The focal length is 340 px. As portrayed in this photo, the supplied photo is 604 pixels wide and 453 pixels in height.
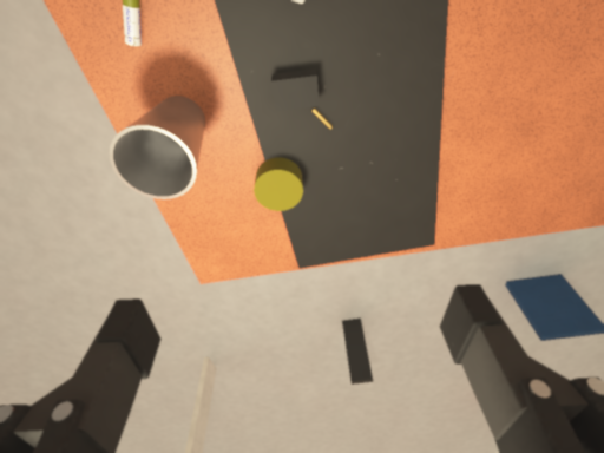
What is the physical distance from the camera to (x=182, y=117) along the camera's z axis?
1.062ft

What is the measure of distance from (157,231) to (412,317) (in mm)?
1546

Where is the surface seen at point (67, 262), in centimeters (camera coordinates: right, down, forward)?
(-116.8, 17.9, 168.4)

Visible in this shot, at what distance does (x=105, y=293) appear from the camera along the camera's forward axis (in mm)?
1840

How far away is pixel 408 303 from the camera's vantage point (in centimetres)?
199.4

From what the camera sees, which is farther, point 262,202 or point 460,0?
point 262,202

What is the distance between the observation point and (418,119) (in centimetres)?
39.4

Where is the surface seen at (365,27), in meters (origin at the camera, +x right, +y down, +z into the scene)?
(0.062, -0.195, 0.332)

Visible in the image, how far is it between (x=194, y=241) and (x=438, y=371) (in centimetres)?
257.0

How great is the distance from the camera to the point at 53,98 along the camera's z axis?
46.49 inches

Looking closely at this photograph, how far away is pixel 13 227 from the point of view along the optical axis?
153.2 cm

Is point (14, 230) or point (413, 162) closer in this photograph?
point (413, 162)

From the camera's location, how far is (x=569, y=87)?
0.38 m

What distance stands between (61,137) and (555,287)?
2.41 metres

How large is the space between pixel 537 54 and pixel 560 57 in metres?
0.03

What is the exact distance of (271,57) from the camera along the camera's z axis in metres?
0.35

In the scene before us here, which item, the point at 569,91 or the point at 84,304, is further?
the point at 84,304
